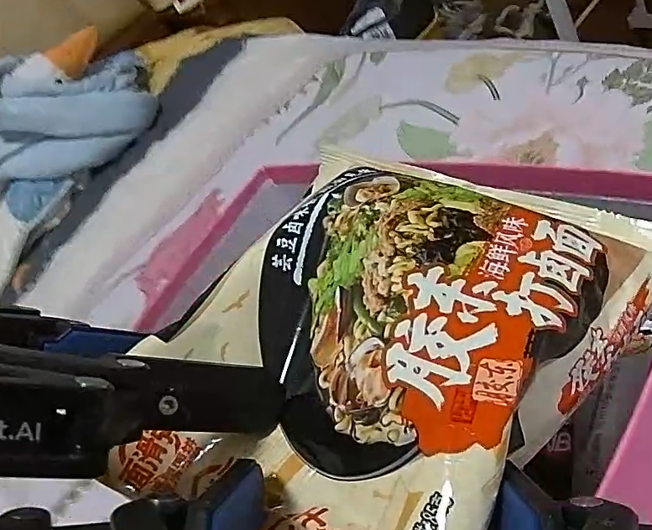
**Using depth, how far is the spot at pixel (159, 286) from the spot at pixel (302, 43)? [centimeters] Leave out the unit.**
46.6

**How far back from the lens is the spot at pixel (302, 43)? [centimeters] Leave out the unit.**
89.9

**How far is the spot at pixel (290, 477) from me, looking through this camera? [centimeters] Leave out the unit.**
13.1

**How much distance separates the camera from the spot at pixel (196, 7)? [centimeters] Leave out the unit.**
114.9

